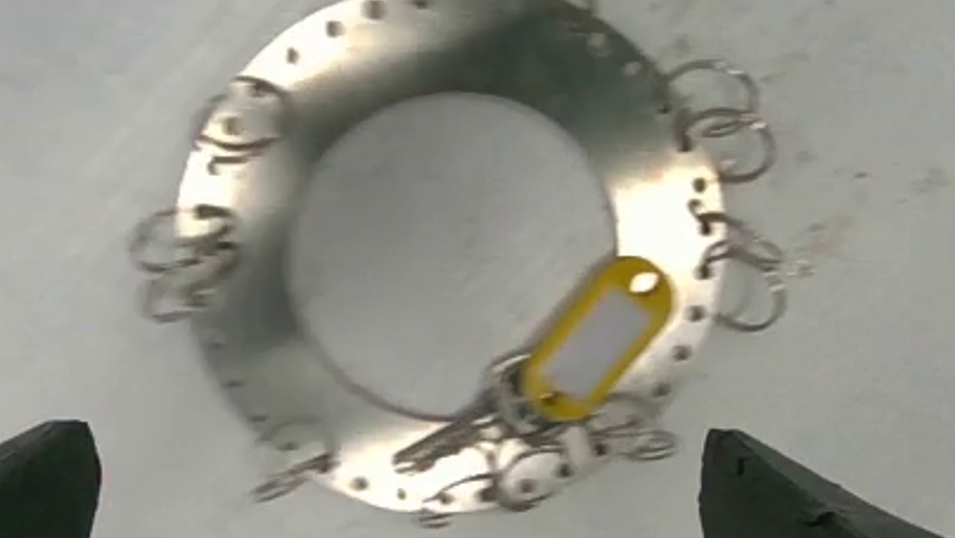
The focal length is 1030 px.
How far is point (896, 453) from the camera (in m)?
0.288
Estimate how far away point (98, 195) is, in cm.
25.6
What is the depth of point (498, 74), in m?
0.253
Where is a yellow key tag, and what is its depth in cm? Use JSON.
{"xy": [614, 316], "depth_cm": 27.1}
